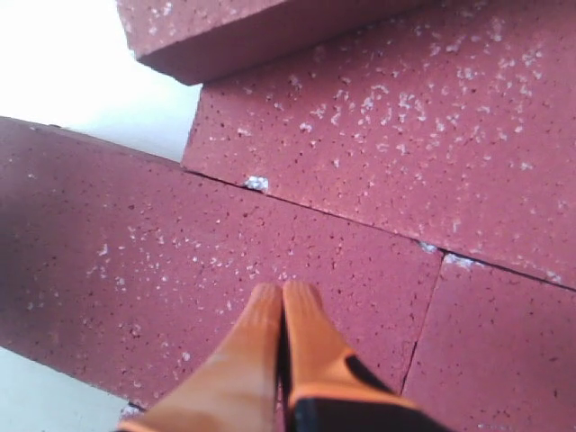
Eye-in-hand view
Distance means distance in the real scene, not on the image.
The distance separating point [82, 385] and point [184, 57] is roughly nine inches.
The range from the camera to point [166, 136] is ten inches.
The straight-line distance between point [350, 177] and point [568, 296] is four inches.
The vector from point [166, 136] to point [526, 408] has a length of nine inches.
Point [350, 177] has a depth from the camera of eight inches.
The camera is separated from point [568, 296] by seven inches.
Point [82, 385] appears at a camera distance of eleven inches.
